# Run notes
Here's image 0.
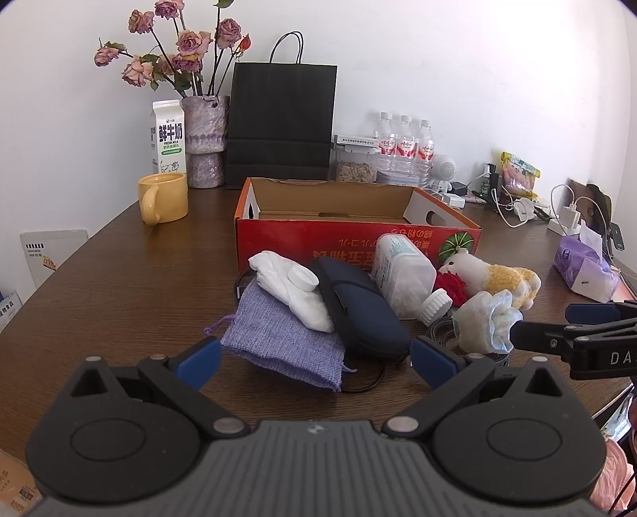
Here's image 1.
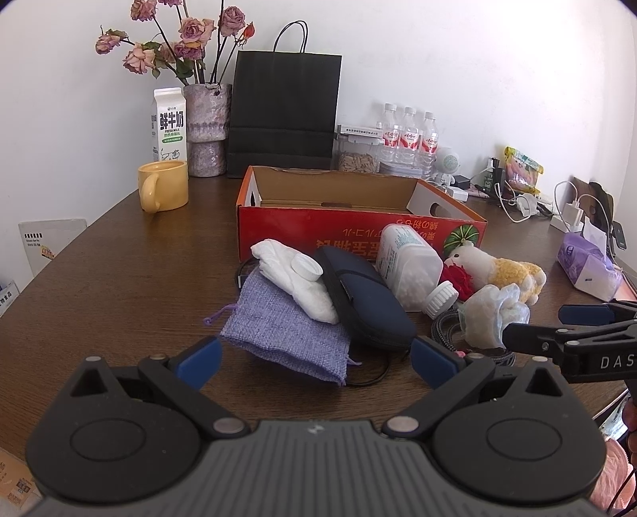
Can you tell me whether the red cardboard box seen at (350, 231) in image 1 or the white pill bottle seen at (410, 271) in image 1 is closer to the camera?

The white pill bottle.

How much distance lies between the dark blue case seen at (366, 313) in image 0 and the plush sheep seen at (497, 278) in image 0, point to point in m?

About 0.17 metres.

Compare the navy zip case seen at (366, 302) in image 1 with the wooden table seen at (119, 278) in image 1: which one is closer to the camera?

The navy zip case.

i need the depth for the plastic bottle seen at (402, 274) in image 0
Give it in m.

About 0.28 metres.

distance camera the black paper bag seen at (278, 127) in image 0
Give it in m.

About 0.66 metres.

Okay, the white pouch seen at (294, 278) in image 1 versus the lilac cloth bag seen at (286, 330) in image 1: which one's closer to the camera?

The lilac cloth bag.

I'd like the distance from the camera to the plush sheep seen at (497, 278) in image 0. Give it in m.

About 0.29 metres.

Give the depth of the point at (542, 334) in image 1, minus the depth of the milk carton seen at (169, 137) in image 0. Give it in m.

-0.44 metres.

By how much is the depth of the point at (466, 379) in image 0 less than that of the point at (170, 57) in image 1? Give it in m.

0.47 metres.

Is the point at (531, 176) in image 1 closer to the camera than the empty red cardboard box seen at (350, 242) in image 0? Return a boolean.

False

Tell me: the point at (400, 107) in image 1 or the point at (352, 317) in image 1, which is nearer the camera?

The point at (352, 317) in image 1.

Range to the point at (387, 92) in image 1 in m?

About 0.72 metres.

